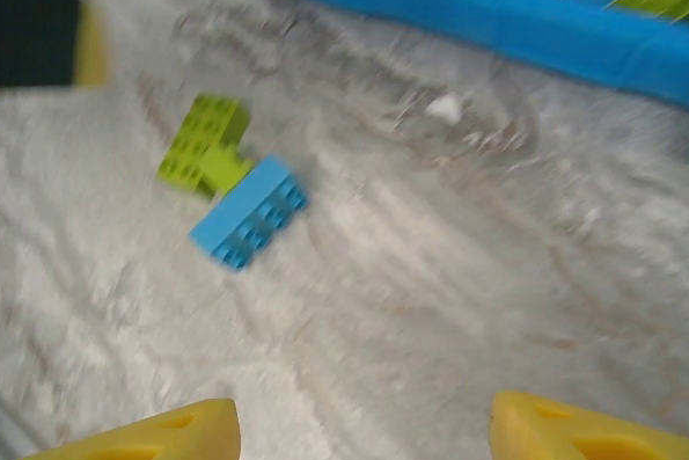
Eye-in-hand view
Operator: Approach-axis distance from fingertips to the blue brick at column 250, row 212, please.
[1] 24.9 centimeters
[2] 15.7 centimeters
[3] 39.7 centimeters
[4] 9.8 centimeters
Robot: 2
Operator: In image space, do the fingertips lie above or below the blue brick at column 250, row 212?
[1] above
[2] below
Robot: 2
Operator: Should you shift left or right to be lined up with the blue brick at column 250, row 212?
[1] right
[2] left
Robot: 2
